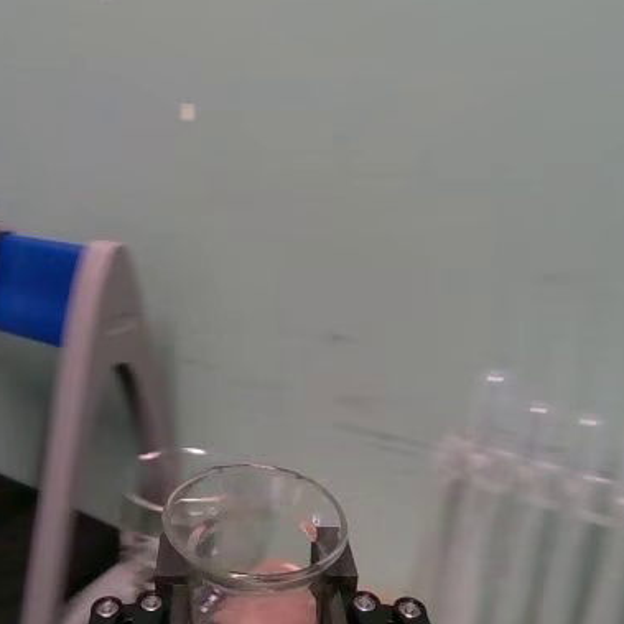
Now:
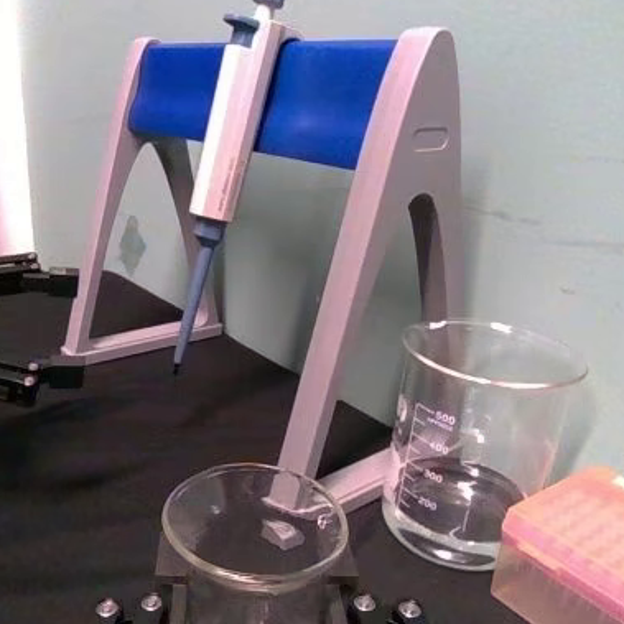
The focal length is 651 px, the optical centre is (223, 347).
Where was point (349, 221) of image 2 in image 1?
[64, 391]
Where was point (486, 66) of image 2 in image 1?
[164, 249]
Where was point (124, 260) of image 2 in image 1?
out of view
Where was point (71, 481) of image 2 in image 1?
out of view
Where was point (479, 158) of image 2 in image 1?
[169, 317]
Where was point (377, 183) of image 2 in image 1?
[82, 362]
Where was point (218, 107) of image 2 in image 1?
out of view
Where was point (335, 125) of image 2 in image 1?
[46, 310]
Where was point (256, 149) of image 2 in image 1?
out of view
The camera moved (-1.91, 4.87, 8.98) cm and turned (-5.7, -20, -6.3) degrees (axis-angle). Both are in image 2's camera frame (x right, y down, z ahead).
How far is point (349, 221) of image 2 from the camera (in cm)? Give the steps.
In image 1: (64, 391)
Lens distortion: small
Corrected for the turn = (64, 391) rotated by (5.7, 20, 6.3) degrees = (294, 321)
Parallax in y = 321 - 221 = 100 px
Pixels from centre = 321 - 347 = -26 px
Depth = (focal length * move down - pixels from centre * move ahead) / parallax = (651 * 4.87 - (-26) * 8.98) / 100 = (3170.37 - (-233.48)) / 100 = 3403.85 / 100 = 34.0 cm
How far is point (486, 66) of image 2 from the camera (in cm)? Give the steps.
In image 1: (164, 249)
Lens distortion: small
Corrected for the turn = (164, 249) rotated by (5.7, 20, 6.3) degrees = (412, 183)
Parallax in y = 183 - 66 = 117 px
Pixels from centre = 183 - 347 = -164 px
Depth = (focal length * move down - pixels from centre * move ahead) / parallax = (651 * 4.87 - (-164) * 8.98) / 117 = (3170.37 - (-1472.72)) / 117 = 4643.09 / 117 = 39.7 cm
